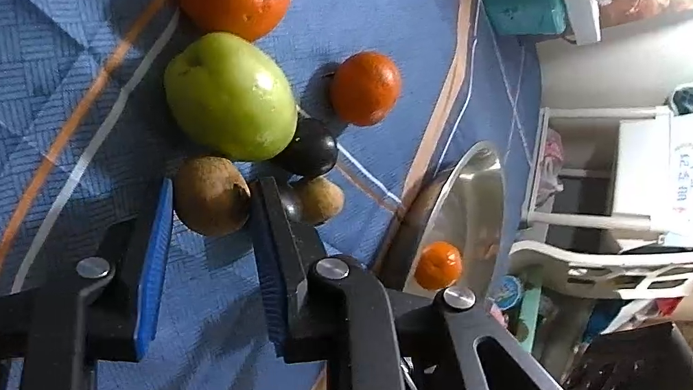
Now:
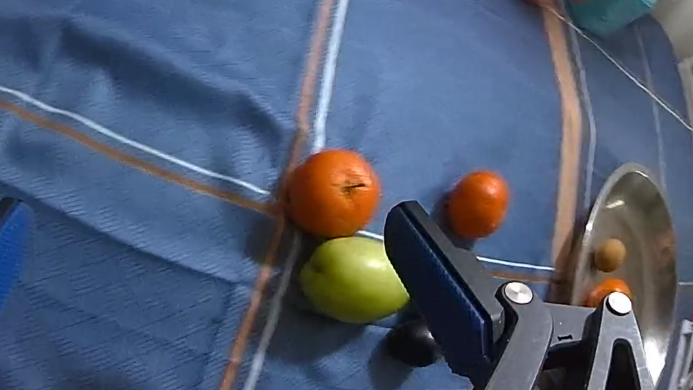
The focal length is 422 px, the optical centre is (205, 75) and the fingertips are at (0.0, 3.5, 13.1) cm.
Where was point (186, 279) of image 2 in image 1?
[23, 19]
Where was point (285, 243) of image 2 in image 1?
[157, 22]
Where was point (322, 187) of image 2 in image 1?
out of view
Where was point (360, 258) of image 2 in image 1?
[255, 65]
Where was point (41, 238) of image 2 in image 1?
out of view
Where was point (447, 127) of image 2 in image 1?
out of view
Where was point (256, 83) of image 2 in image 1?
out of view
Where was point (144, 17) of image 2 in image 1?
out of view
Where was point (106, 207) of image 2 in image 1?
out of view
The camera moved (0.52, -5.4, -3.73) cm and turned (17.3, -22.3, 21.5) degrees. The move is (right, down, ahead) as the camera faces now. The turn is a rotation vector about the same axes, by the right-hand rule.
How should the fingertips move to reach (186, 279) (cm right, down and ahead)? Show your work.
In image 1: (23, 19)
Lens distortion: too large to triangulate
Estimated depth ≈ 16.4 cm
Right of the camera ≈ -0.8 cm
Down from the camera ≈ 8.6 cm
Offset = (right, down, depth) - fingertips = (-0.8, 8.6, 16.4) - (0.0, 3.5, 13.1) = (-0.8, 5.1, 3.3) cm
Is that point where the fingertips would close? no
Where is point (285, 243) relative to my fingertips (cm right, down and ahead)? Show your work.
In image 1: (157, 22)
Lens distortion: too large to triangulate
Estimated depth ≈ 17.6 cm
Right of the camera ≈ 3.6 cm
Down from the camera ≈ 7.5 cm
Offset = (right, down, depth) - fingertips = (3.6, 7.5, 17.6) - (0.0, 3.5, 13.1) = (3.6, 4.0, 4.5) cm
Is that point where the fingertips would close? no
